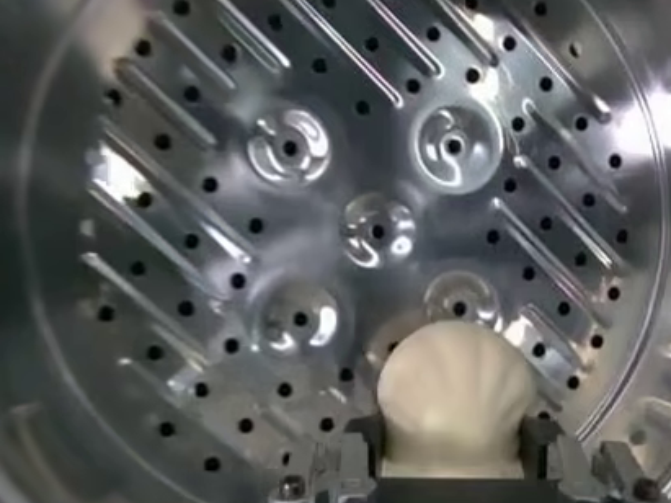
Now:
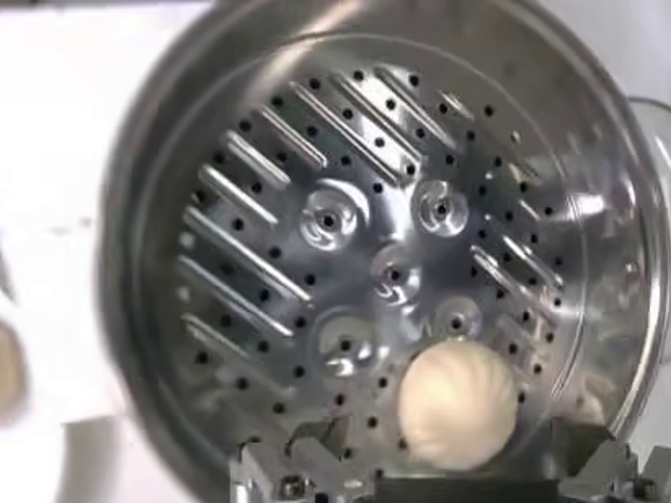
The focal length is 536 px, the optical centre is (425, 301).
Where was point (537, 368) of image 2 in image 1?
[574, 381]
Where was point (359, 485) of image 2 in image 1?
on the gripper
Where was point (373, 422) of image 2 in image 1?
[328, 424]
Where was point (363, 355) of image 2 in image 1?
[322, 334]
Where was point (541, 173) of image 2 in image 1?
[610, 106]
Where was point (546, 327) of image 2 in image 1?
[592, 326]
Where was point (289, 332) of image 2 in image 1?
[222, 293]
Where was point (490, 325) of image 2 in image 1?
[509, 315]
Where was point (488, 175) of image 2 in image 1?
[530, 102]
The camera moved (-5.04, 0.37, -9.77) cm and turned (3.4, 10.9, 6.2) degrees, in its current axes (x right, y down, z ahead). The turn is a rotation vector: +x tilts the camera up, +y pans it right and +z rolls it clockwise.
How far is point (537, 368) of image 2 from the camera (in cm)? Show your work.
Match in image 1: (574, 381)
Lens distortion: small
Corrected for the turn = (574, 381) rotated by (-3.4, -10.9, -6.2) degrees = (479, 400)
Shift in x = 479 - 537 = -58 px
Pixels from centre = 479 - 425 = 54 px
Depth = (focal length · move right - pixels from centre · move ahead) / shift = (536 · (-5.04) - 54 · (-9.77)) / (-58) = (-2701.44 - (-527.58)) / (-58) = -2173.86 / (-58) = 37.5 cm
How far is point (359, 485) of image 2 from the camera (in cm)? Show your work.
Match in image 1: it moves with the camera, so can't triangulate
Depth ≈ 15.0 cm
